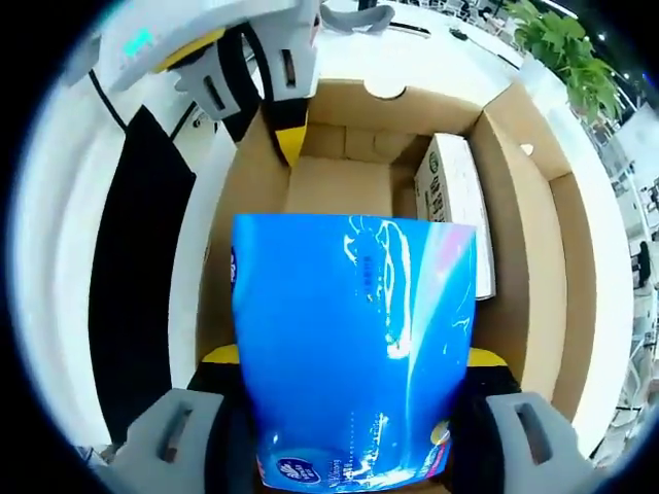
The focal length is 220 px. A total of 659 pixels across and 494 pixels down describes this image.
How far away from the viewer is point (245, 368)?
2.51 inches

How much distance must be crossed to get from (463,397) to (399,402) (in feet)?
0.090

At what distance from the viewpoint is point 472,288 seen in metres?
0.073

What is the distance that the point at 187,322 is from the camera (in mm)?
152

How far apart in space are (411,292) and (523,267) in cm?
7.4

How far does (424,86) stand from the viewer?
11.0 cm

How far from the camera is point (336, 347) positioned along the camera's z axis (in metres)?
0.066

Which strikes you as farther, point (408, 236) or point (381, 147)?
point (381, 147)

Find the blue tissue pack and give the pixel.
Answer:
(355, 341)

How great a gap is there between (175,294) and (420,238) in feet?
0.693

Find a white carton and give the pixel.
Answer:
(453,207)

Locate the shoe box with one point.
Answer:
(529, 256)

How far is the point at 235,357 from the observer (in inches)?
3.12

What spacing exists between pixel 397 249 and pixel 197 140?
1.593m

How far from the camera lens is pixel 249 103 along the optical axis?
3.93 inches

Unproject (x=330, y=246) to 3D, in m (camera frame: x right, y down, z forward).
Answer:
(-0.006, -0.002, 0.073)

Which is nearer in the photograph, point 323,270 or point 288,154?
point 323,270

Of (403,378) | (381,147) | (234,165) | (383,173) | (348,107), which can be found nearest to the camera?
(403,378)

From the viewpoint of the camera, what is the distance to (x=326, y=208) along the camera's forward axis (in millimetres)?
182

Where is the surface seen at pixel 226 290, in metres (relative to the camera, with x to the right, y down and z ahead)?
(-0.059, 0.019, 0.094)
